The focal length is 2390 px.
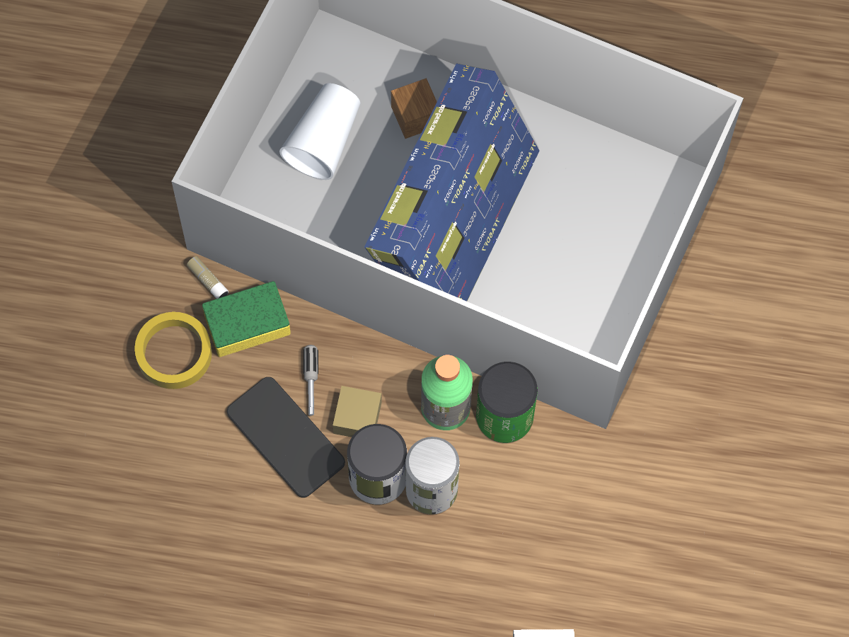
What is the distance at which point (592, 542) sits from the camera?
9.891ft

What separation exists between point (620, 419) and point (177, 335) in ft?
1.922

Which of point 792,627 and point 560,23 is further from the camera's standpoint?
point 560,23

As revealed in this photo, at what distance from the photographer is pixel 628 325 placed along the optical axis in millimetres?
3116

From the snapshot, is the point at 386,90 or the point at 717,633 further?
the point at 386,90

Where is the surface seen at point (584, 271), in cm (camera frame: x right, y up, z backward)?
(21.0, 6.2, -314.3)

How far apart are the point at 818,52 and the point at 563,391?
0.634 meters

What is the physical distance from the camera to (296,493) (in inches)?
119.42

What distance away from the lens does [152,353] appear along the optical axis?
122.11 inches

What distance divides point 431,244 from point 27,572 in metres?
0.653

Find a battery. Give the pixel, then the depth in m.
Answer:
[207, 277], 3.120 m

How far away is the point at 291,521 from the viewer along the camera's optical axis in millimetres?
3022

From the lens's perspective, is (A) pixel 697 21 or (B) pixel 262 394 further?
(A) pixel 697 21

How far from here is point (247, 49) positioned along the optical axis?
9.887 feet

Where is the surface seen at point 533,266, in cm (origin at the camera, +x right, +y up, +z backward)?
(14.3, 6.8, -314.5)

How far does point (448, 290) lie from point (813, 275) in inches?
19.27

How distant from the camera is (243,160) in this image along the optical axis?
10.489 ft

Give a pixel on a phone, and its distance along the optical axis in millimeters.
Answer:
(286,437), 3054 millimeters

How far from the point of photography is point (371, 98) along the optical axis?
3.231 meters
